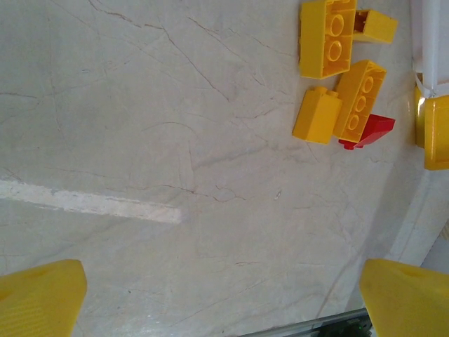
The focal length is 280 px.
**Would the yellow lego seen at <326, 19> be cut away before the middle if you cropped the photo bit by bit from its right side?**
yes

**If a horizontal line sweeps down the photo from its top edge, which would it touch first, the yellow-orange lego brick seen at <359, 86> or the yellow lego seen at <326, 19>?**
the yellow lego

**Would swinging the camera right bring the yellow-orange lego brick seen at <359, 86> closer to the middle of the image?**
yes

